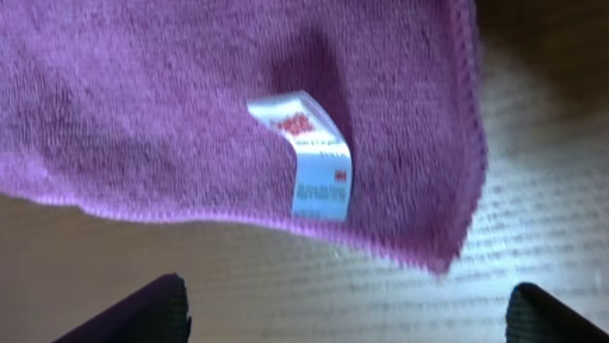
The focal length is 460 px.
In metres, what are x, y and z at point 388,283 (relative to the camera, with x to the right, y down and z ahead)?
(0.027, 0.036, 0.145)

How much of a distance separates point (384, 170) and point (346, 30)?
37 mm

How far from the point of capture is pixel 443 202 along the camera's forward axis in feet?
0.377

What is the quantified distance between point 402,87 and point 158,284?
0.070m

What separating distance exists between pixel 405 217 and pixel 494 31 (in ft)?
0.170

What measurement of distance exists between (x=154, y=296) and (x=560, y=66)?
9.9 centimetres

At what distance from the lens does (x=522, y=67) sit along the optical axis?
0.102 m

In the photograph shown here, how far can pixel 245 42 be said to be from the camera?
123 mm

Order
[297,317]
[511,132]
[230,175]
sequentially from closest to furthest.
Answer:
[511,132], [230,175], [297,317]

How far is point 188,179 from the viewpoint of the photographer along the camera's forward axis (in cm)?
15.0

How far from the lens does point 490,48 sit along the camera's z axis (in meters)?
0.103

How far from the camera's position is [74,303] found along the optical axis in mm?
213

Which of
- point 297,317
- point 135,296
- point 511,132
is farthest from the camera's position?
point 297,317

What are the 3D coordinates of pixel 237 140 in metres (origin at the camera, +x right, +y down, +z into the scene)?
(-0.020, -0.009, 0.138)

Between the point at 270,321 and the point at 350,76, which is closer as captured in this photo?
the point at 350,76

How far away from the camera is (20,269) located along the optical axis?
0.711 feet

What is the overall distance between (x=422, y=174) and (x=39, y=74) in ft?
0.416

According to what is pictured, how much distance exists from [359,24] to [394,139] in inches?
1.18

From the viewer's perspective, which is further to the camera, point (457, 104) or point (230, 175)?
point (230, 175)

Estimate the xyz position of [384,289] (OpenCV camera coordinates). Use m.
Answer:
(0.026, 0.038, 0.147)

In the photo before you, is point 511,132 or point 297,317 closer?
point 511,132

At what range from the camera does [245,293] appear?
0.171 metres

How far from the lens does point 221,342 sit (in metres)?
0.189
